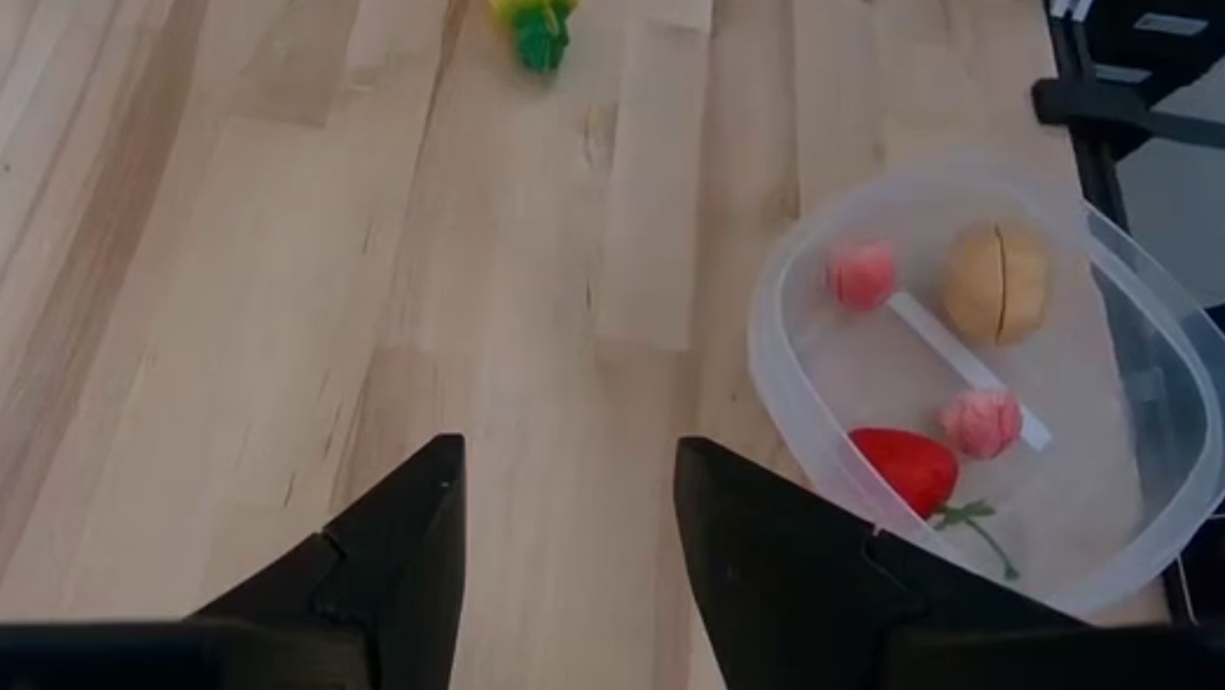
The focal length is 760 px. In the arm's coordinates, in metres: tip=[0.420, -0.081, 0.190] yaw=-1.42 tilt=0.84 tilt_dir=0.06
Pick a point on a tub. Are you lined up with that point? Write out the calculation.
Tub: at (793, 396)
Spot straight below the gripper: (478, 643)
Gap right in the picture ≈ 0.116 m
Gap up in the picture ≈ 0.086 m
Picture right, in the arm's axes = (cos(yaw), sin(yaw)) = (cos(-1.42), sin(-1.42)) = (0.150, -0.989)
Picture up, in the arm's axes = (-sin(yaw), cos(yaw)) = (0.989, 0.150)
Move = gap right · picture right + gap up · picture up = 0.116 · (0.150, -0.989) + 0.086 · (0.989, 0.150) = (0.102, -0.102) m
Goal = tip + move = (0.420, -0.081) + (0.102, -0.102) = (0.522, -0.183) m
Distance to move = √(0.102² + (-0.102)²) = 0.144 m
Lined up (within 0.02 m)? 0.144 ≥ 0.02, so no
